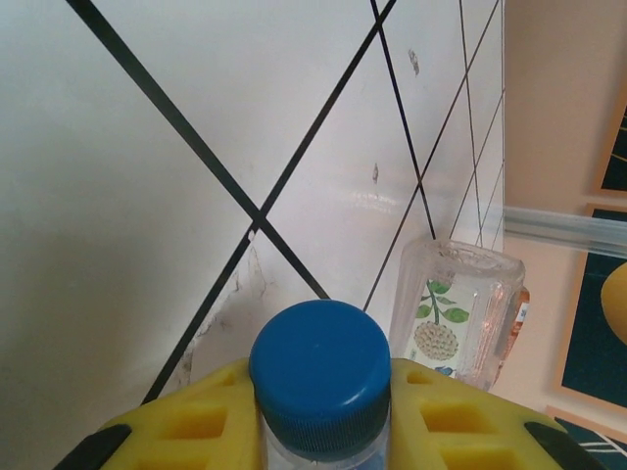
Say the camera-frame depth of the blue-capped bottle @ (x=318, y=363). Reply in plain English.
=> Its depth is about 3.0 inches.
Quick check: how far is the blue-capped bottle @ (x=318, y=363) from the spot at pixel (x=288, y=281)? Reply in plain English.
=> Approximately 2.6 inches.
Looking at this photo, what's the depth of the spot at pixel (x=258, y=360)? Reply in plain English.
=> It's roughly 3.1 inches from the lens.
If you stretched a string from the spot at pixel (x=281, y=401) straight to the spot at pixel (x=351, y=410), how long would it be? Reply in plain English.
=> Approximately 0.5 inches.
